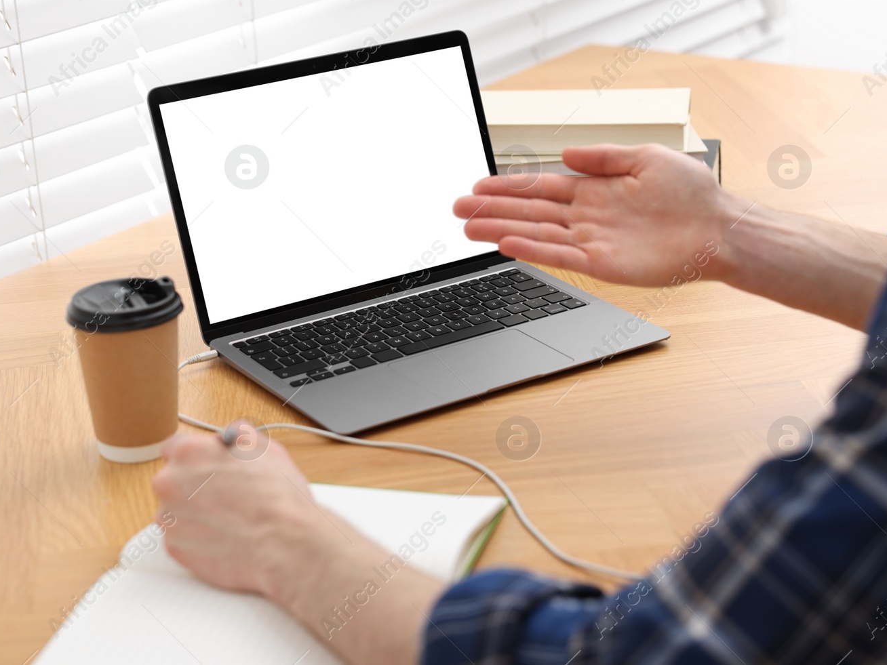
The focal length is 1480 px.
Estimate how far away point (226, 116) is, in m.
1.106
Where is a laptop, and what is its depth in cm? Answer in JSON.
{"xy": [361, 236], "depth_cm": 113.7}
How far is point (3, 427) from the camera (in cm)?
102.0
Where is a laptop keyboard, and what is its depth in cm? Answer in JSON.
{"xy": [405, 327], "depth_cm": 109.9}
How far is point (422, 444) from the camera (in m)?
0.983
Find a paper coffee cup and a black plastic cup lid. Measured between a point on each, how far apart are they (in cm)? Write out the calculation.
Paper coffee cup: pixel (129, 364), depth ≈ 94.1 cm
Black plastic cup lid: pixel (124, 305), depth ≈ 93.8 cm
Offset in the image plane ≈ 3.7 cm
Depth offset = 94.1 - 93.8 = 0.3 cm
Total distance = √(offset in the image plane² + depth offset²) = √(3.7² + 0.3²) = 3.7 cm
